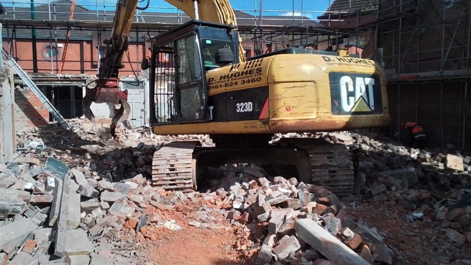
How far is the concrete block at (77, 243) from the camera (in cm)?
386.9
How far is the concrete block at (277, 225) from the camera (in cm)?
397.4
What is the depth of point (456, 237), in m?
4.04
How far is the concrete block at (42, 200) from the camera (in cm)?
482.8
